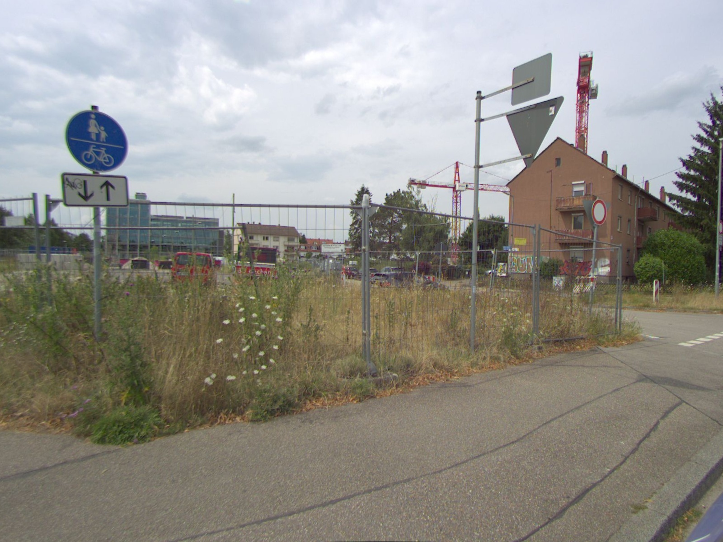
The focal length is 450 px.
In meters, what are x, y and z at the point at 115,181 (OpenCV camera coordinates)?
(-2.59, -0.91, 4.85)

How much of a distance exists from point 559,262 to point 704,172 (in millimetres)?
19822

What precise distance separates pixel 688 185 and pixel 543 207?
13532 millimetres

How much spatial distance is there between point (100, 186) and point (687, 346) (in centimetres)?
1018

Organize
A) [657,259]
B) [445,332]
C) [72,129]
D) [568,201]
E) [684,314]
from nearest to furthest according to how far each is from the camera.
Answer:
[72,129], [445,332], [684,314], [657,259], [568,201]

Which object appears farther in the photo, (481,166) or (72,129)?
(481,166)

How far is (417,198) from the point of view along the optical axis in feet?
215

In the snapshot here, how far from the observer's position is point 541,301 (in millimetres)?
7572

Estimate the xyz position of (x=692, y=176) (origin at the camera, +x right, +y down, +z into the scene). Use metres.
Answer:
(31.17, -8.56, 40.78)

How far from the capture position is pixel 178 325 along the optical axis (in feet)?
15.5

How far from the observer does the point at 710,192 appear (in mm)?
37774

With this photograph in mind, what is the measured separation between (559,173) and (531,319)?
123 ft

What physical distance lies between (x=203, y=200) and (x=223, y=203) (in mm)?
208

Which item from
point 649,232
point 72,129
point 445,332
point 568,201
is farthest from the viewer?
point 649,232

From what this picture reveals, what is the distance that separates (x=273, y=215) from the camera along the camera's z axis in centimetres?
495

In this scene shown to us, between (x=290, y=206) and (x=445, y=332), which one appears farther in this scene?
(x=445, y=332)

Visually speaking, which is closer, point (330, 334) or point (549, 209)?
point (330, 334)

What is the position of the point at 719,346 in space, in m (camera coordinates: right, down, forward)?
(7.45, 1.52, 9.03)

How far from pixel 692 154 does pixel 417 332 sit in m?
48.5

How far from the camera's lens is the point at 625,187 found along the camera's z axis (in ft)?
129

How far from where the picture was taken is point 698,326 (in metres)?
12.6

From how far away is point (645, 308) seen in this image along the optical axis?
18.3m

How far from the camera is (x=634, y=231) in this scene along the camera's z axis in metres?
41.8
